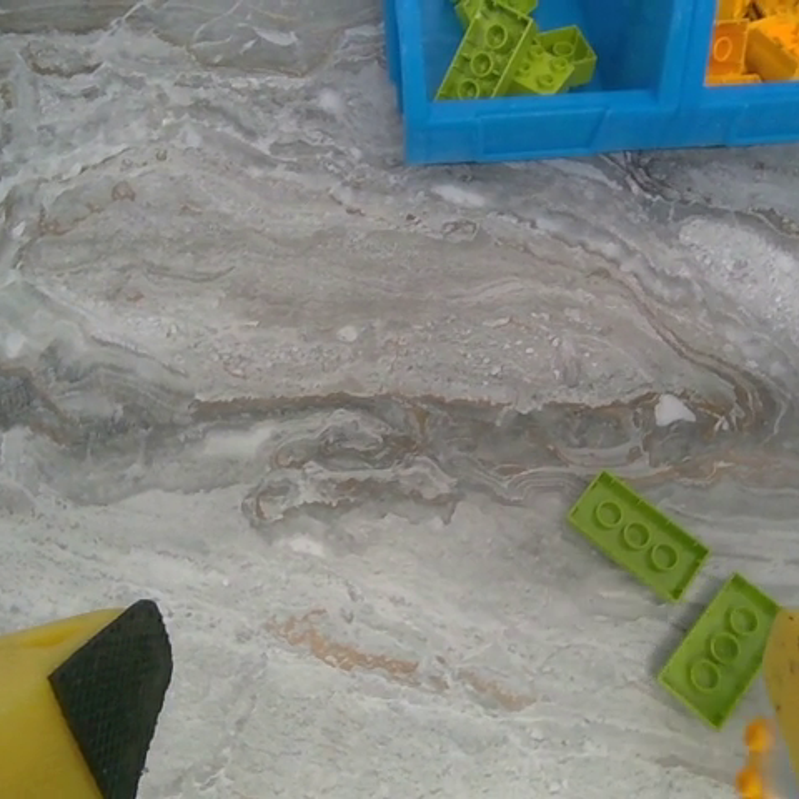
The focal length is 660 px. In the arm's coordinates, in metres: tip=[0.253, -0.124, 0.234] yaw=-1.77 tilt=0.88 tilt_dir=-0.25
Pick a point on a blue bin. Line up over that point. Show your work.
Blue bin: at (648, 99)
Where the gripper would land: (431, 684)
Error right in the image ~ 0.115 m
Error up in the image ~ 0.297 m
Image right, in the arm's axes = (cos(yaw), sin(yaw)) = (cos(-1.77), sin(-1.77)) = (-0.198, -0.980)
Image up, in the arm's axes = (-sin(yaw), cos(yaw)) = (0.980, -0.198)
Move = error right * image right + error up * image up = 0.115 * (-0.198, -0.980) + 0.297 * (0.980, -0.198) = (0.268, -0.172) m
Target = tip + move = (0.253, -0.124) + (0.268, -0.172) = (0.521, -0.296) m
Distance to move = sqrt(0.268**2 + (-0.172)**2) = 0.318 m
Lined up to begin with (within 0.02 m)? 0.318 >= 0.02, so no
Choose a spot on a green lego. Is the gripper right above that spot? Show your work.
Green lego: at (636, 536)
Where the gripper would land: (431, 684)
Error right in the image ~ 0.097 m
Error up in the image ~ 0.065 m
Image right, in the arm's axes = (cos(yaw), sin(yaw)) = (cos(-1.77), sin(-1.77)) = (-0.198, -0.980)
Image up, in the arm's axes = (-sin(yaw), cos(yaw)) = (0.980, -0.198)
Move = error right * image right + error up * image up = 0.097 * (-0.198, -0.980) + 0.065 * (0.980, -0.198) = (0.044, -0.108) m
Target = tip + move = (0.253, -0.124) + (0.044, -0.108) = (0.297, -0.232) m
Distance to move = sqrt(0.044**2 + (-0.108)**2) = 0.117 m
Lined up (within 0.02 m)? 0.117 >= 0.02, so no
